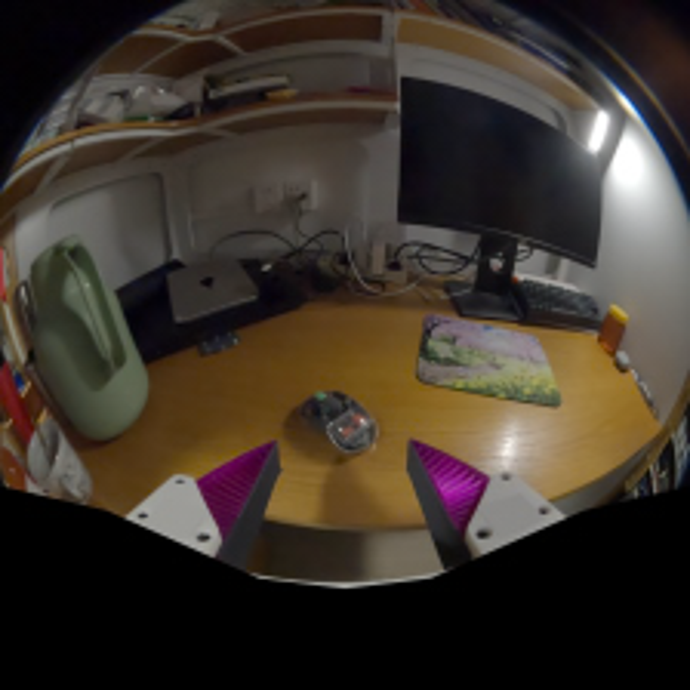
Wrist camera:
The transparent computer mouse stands 27 millimetres high.
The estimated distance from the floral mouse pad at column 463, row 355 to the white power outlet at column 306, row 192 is 570 millimetres.
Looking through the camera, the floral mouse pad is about 429 millimetres away.
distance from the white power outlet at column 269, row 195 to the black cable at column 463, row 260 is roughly 554 millimetres
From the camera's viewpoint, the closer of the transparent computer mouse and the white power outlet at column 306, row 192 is the transparent computer mouse.
